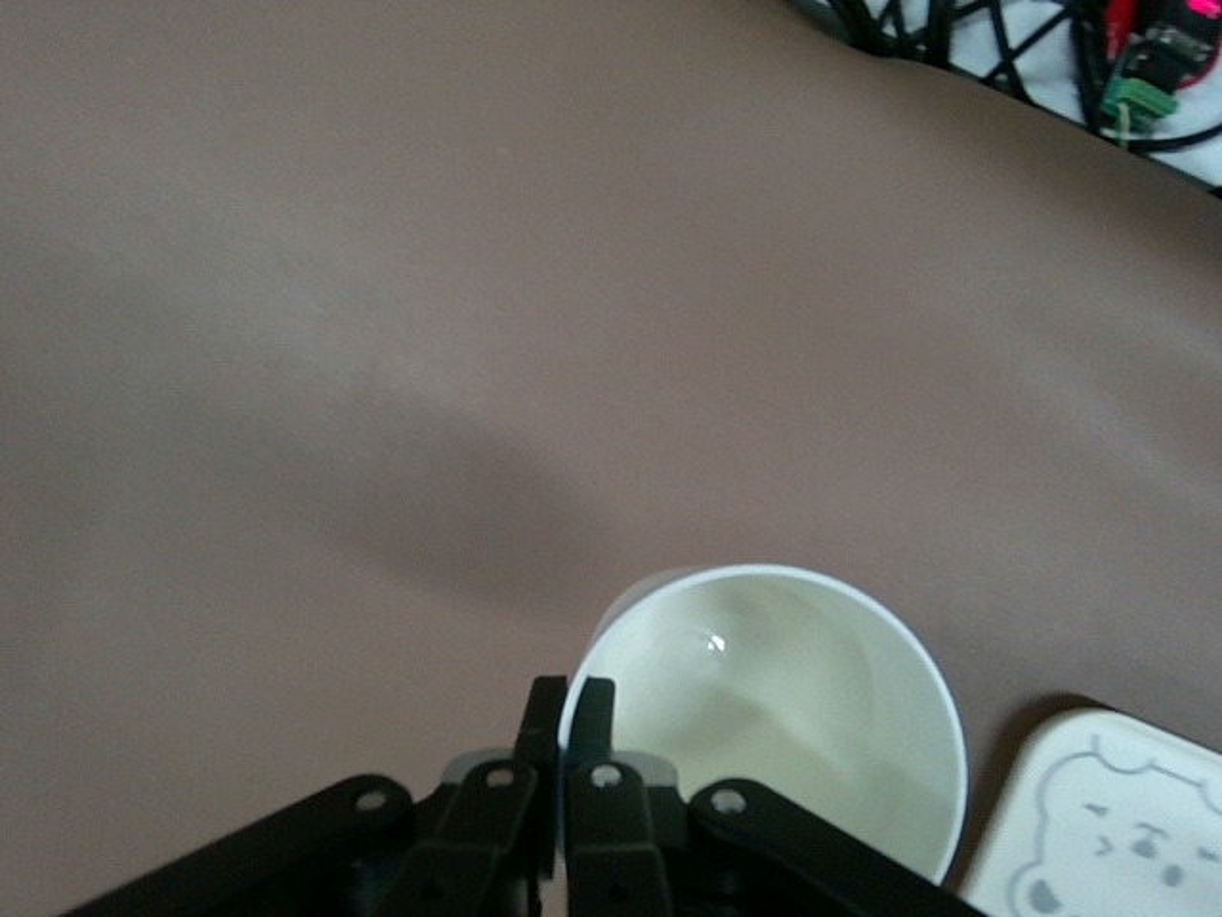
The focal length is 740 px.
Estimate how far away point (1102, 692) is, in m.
0.323
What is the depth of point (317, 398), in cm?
33.1
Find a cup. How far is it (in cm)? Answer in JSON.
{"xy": [802, 707], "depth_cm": 18.8}
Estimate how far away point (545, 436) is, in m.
0.329
